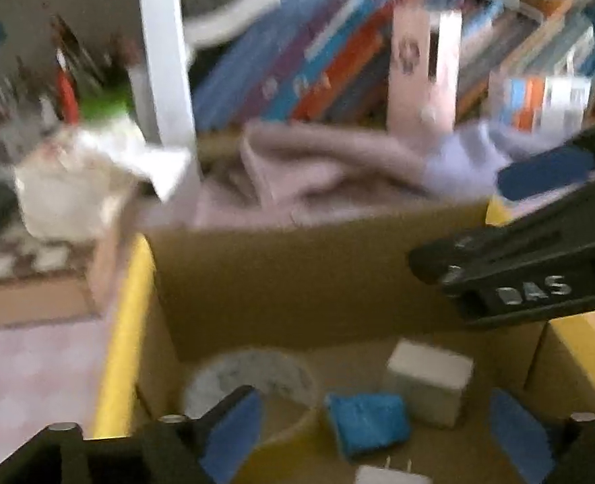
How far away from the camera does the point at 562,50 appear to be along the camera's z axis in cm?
61.7

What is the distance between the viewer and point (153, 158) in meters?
0.436

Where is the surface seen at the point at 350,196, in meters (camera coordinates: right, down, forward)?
(0.059, -0.051, 0.562)

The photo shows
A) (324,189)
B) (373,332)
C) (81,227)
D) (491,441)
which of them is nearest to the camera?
(491,441)

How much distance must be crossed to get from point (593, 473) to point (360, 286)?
0.277 meters

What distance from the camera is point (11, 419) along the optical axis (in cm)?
33.2

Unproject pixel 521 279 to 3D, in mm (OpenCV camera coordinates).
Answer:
(59, 10, 124)

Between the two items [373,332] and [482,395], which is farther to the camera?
[373,332]

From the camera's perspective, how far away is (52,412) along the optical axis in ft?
1.108

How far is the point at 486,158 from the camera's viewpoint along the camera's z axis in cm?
51.7

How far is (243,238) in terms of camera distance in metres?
0.317

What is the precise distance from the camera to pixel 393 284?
34.5 cm

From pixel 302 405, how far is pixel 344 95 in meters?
0.442

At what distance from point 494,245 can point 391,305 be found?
0.220 m

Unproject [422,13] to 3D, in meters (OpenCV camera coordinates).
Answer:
(0.132, -0.260, 0.515)

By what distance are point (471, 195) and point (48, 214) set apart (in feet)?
1.398

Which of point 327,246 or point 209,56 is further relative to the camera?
point 209,56

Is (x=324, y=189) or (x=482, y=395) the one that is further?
(x=324, y=189)

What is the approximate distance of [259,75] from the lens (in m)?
0.624

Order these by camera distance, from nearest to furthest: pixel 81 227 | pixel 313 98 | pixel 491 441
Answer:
pixel 491 441 < pixel 81 227 < pixel 313 98

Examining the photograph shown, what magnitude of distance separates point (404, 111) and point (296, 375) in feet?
1.287

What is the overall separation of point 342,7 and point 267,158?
0.750ft

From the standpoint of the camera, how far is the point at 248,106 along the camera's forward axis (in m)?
0.643
